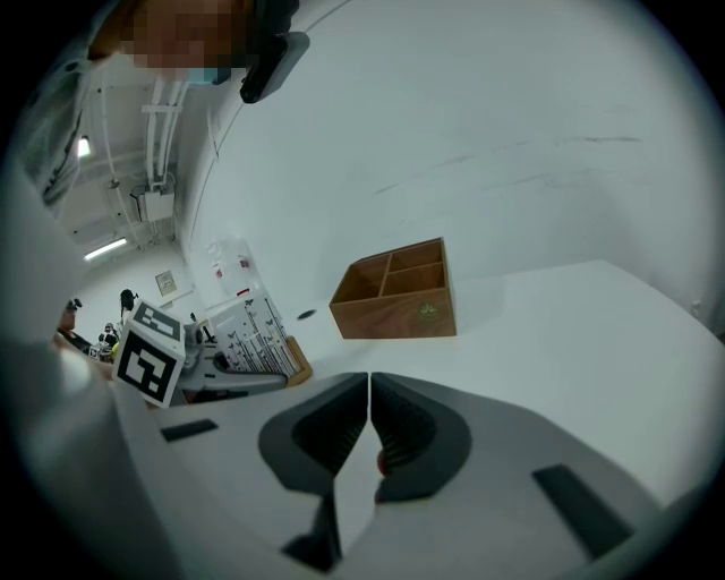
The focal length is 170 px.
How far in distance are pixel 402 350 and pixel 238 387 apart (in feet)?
0.698

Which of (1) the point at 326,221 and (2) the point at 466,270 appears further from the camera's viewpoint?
(1) the point at 326,221

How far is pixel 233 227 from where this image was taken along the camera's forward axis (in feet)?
3.886

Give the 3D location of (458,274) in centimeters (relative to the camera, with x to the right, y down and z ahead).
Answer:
(32.0, -4.7, 54.8)

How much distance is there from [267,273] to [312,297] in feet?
1.487

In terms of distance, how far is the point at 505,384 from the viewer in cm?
12.4

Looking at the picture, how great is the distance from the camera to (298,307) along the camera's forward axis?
1.094m

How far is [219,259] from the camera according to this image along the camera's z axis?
1.032 metres

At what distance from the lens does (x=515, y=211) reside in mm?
384

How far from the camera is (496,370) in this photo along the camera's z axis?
0.466ft

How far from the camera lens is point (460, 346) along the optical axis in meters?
0.197

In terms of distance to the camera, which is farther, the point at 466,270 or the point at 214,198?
the point at 214,198

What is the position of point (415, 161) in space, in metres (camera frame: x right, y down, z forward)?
(0.161, -0.412, 0.470)

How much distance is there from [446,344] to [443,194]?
47.7cm

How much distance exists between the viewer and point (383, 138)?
0.479 meters

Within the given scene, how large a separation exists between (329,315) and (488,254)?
0.527m

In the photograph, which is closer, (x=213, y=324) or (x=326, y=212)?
(x=213, y=324)

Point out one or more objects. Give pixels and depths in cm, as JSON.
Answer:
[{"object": "box", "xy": [397, 296], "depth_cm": 23.0}]
